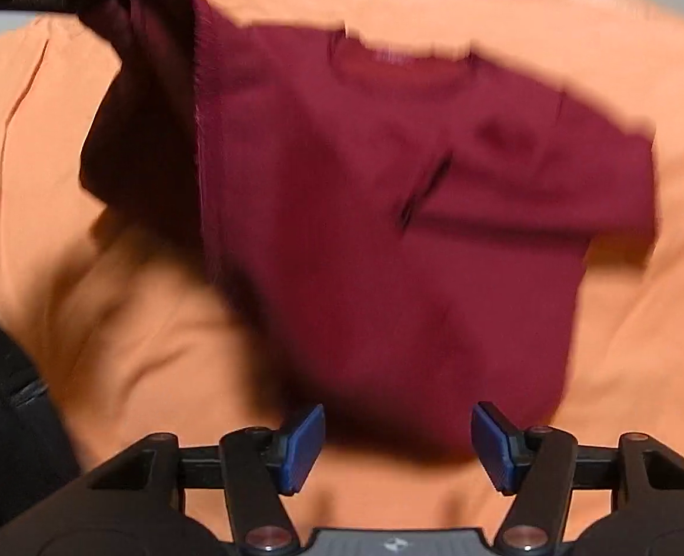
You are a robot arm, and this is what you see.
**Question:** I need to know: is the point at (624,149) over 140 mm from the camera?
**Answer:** yes

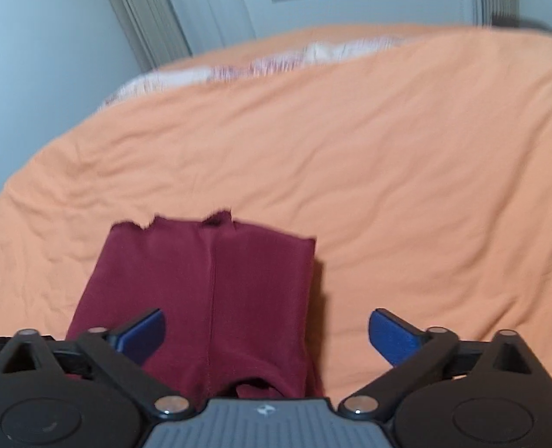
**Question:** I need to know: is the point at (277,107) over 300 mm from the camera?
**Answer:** yes

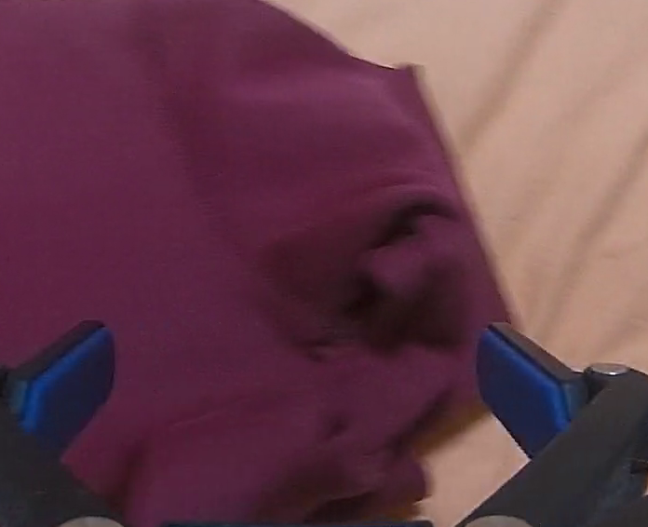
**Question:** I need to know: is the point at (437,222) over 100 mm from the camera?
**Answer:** yes

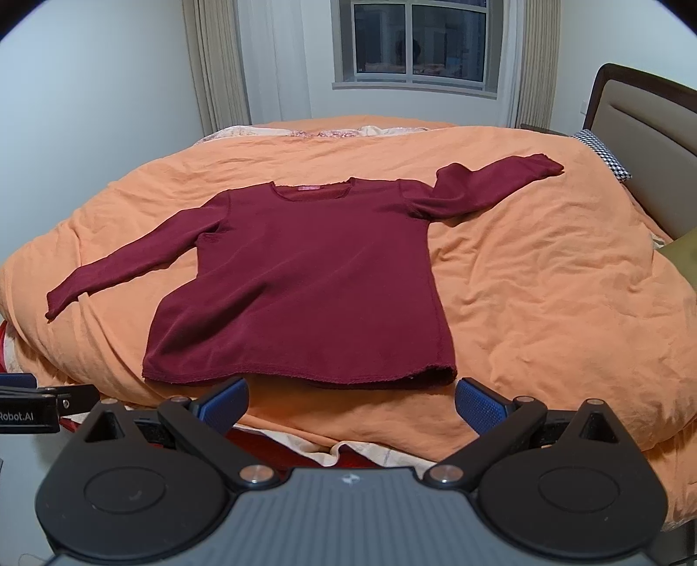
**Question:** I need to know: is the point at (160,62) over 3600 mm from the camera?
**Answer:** no

